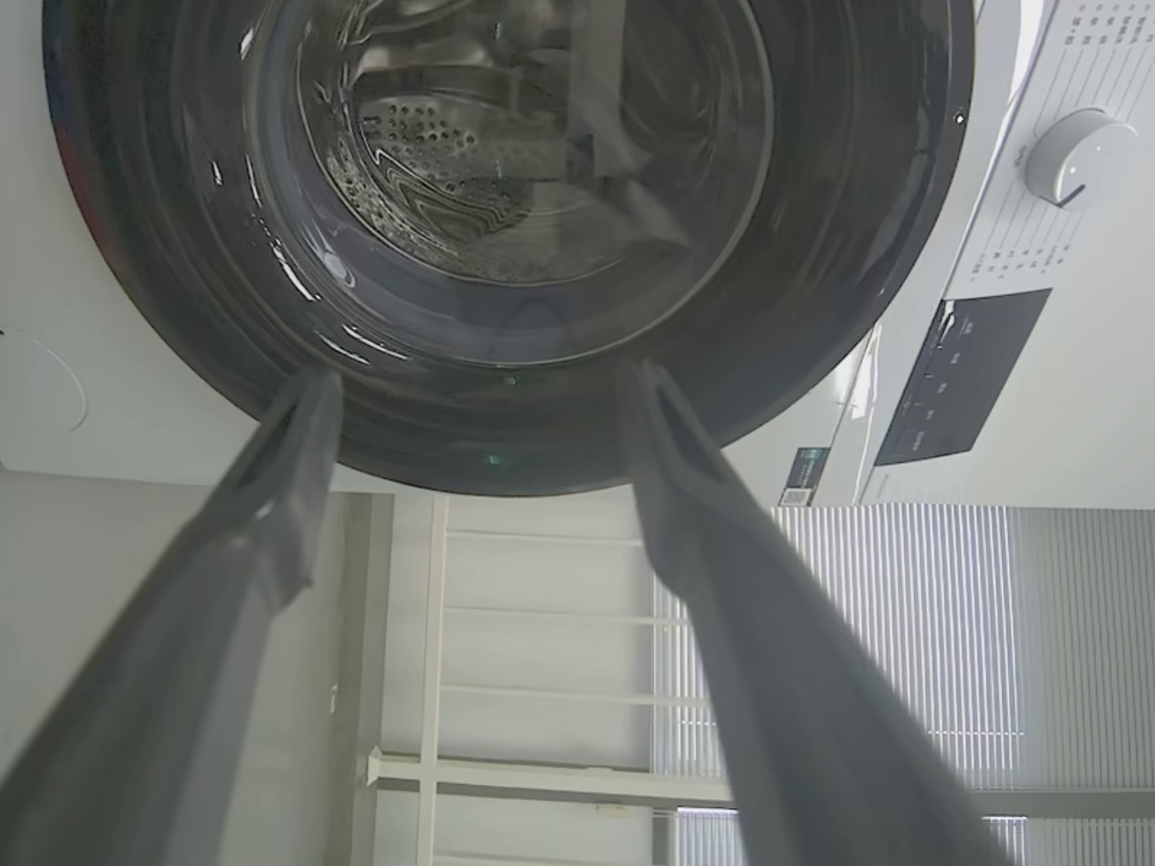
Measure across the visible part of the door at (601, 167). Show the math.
Physical size ≈ 49.7 cm
Endpoints: (65, 167), (956, 167)
Size in pixels = 956 - 65 = 891 px
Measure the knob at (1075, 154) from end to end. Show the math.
Physical size ≈ 5.6 cm
Endpoints: (1045, 199), (1105, 113)
Size in pixels = sqrt((1105 - 1045)^2 + (199 - 113)^2) = 105 px
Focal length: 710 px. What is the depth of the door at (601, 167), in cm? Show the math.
Depth = focal length * physical size / size in pixels = 710 * 49.7 / 891 = 39.6 cm
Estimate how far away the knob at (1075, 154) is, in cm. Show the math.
Depth = focal length * physical size / size in pixels = 710 * 5.6 / 105 = 37.9 cm
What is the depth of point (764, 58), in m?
0.386
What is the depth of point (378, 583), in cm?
200.8
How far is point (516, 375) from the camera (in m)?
0.503
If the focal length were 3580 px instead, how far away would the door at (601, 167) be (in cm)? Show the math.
Depth = focal length * physical size / size in pixels = 3580 * 49.7 / 891 = 199.7 cm
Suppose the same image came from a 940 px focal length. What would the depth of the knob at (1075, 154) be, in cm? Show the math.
Depth = focal length * physical size / size in pixels = 940 * 5.6 / 105 = 50.1 cm
